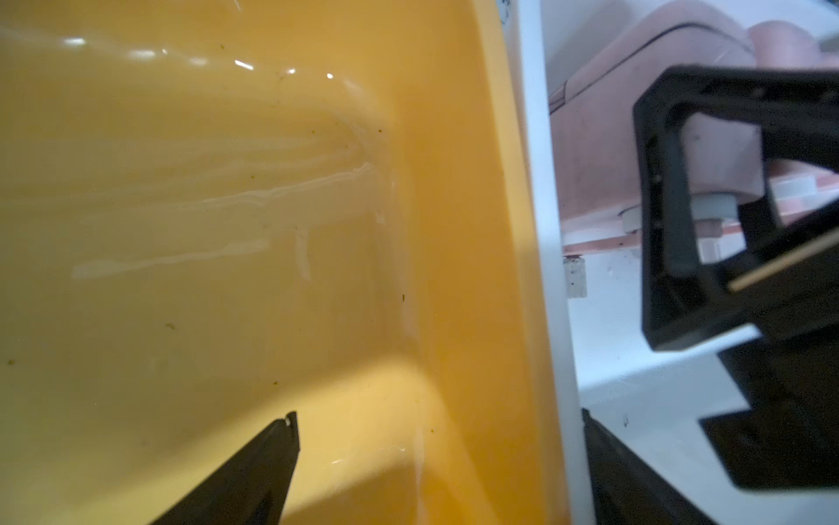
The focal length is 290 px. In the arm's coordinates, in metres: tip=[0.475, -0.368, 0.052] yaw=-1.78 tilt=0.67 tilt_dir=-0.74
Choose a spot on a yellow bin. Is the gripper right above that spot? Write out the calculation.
Yellow bin: pixel (269, 239)
Where the gripper would land: (399, 399)
Offset right in the image ≈ -0.053 m
Offset up in the image ≈ 0.062 m
Image right, in the arm's axes = (cos(yaw), sin(yaw)) = (cos(-1.78), sin(-1.78)) = (-0.208, -0.978)
Image up, in the arm's axes = (-sin(yaw), cos(yaw)) = (0.978, -0.208)
Move = offset right · image right + offset up · image up = -0.053 · (-0.208, -0.978) + 0.062 · (0.978, -0.208) = (0.072, 0.039) m
New position = tip + move = (0.475, -0.368) + (0.072, 0.039) = (0.547, -0.329) m
Length of the move = √(0.072² + 0.039²) = 0.082 m
Lined up (within 0.02 m)? 0.082 ≥ 0.02, so no
